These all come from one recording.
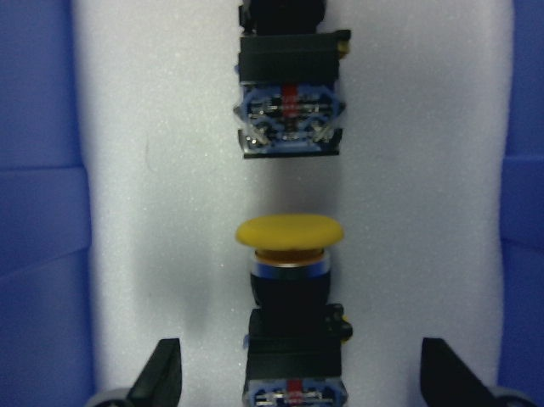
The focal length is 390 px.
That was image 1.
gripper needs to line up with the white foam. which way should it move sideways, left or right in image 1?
Right.
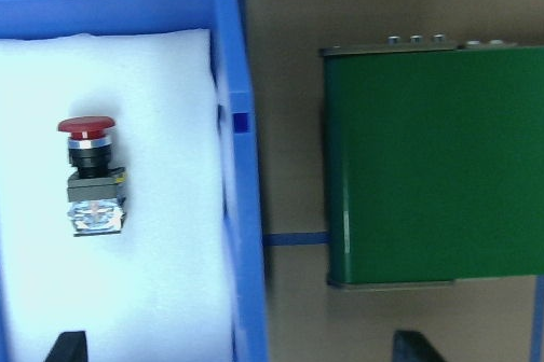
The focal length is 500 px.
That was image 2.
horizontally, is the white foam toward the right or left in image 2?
Left.
